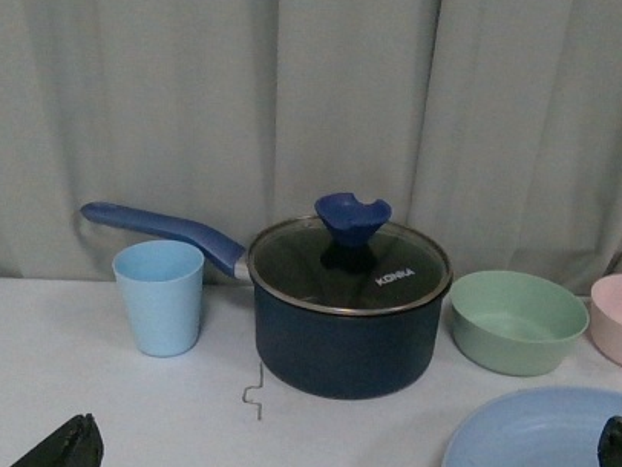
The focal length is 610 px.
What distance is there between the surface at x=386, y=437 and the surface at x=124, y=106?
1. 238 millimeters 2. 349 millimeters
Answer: 2
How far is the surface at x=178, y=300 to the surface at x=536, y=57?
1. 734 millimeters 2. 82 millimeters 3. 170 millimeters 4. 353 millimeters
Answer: 4
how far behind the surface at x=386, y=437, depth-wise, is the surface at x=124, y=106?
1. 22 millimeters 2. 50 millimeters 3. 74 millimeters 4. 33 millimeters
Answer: 3
